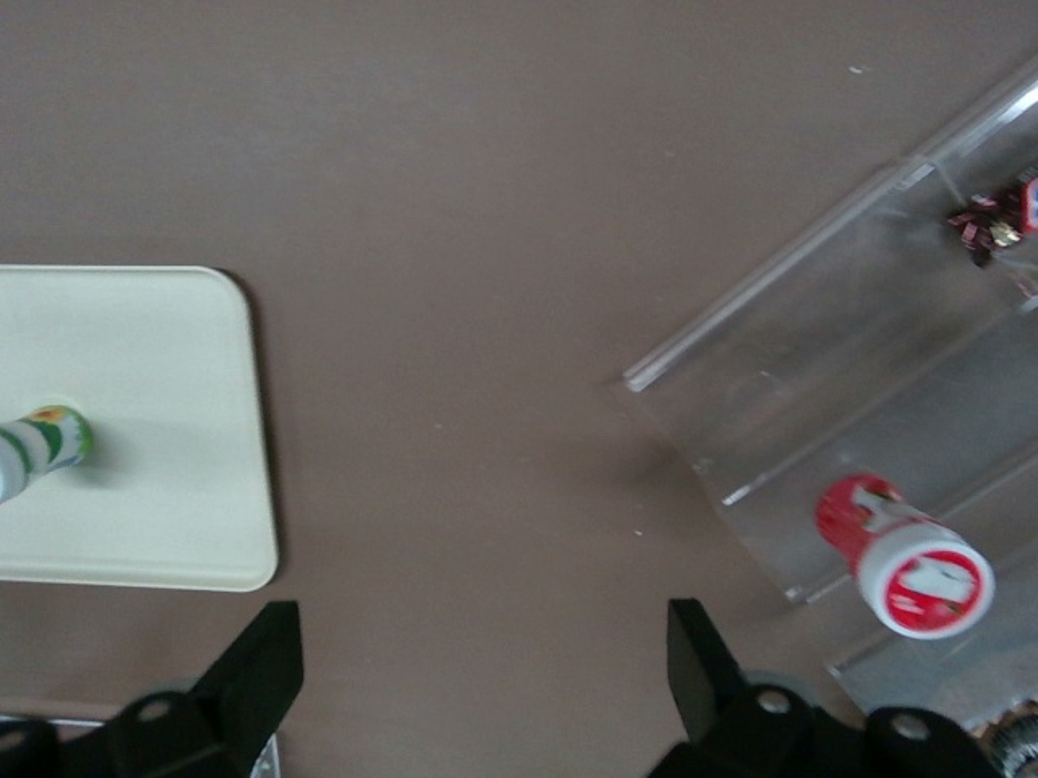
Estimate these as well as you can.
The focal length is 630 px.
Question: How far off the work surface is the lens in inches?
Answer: 17.5 in

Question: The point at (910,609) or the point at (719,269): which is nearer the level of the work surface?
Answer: The point at (719,269)

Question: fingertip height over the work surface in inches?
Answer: 12.2 in

